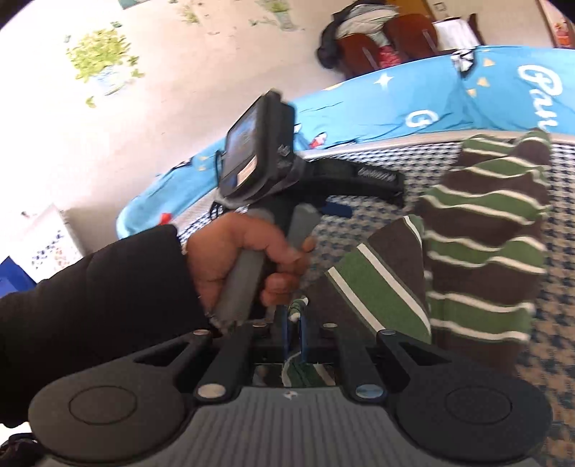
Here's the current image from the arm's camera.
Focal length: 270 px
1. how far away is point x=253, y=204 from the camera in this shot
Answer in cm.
It's 21.5 cm away.
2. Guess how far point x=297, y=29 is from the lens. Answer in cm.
Around 141.4 cm.
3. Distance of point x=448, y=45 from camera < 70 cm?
nope
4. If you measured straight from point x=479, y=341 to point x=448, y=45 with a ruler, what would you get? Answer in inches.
That's roughly 78.8 in.
